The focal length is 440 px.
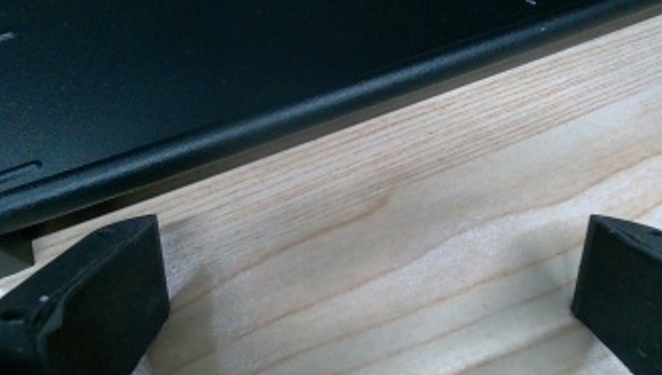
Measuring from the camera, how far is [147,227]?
9.7 centimetres

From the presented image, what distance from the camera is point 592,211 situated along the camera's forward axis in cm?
16.5

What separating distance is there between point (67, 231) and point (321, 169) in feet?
0.333

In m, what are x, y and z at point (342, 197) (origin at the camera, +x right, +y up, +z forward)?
(0.004, -0.004, 0.172)

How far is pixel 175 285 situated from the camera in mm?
153

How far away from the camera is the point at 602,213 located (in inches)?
6.47

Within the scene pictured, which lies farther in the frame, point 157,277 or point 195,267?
point 195,267

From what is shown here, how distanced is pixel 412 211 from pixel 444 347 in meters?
0.051

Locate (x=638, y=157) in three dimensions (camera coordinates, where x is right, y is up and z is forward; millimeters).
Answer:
(124, 12, 176)

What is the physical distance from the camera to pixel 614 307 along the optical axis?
0.345 feet

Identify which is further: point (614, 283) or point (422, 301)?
point (422, 301)

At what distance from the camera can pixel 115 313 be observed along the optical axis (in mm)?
84

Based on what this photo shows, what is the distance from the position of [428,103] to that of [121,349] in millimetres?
148

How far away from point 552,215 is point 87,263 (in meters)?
0.156

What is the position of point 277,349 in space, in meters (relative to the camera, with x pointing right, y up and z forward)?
(-0.018, -0.055, 0.144)

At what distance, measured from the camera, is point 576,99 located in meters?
0.189

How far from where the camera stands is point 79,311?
7.4 centimetres

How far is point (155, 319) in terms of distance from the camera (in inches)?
4.21

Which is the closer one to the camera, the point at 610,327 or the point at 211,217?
the point at 610,327

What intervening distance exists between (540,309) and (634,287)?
0.059m

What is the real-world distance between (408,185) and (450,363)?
0.222 ft
